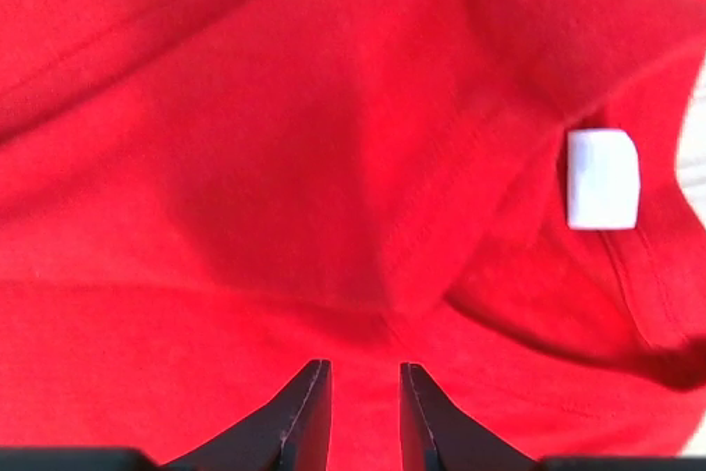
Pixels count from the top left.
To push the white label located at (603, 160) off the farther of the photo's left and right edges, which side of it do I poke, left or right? right
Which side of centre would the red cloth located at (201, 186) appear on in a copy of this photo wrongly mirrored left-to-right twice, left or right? left
